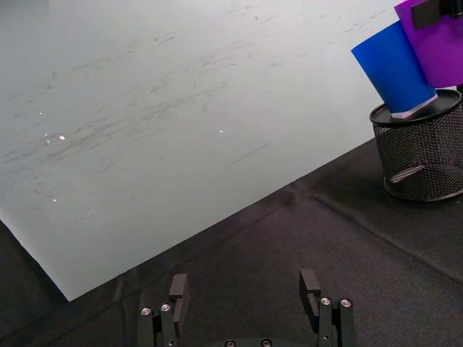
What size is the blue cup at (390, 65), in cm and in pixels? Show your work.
Real size ≈ 8.1 cm
Edges: (374, 35), (413, 108)
Apparent size = sqrt((413 - 374)^2 + (108 - 35)^2) = 83 px
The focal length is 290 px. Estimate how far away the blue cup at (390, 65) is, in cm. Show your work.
Distance = focal length * real size / apparent size = 290 * 8.1 / 83 = 28.3 cm
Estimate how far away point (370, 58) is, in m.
0.276
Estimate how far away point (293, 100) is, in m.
0.749
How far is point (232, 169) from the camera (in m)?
0.751
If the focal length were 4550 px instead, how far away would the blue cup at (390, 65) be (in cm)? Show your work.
Distance = focal length * real size / apparent size = 4550 * 8.1 / 83 = 444.0 cm
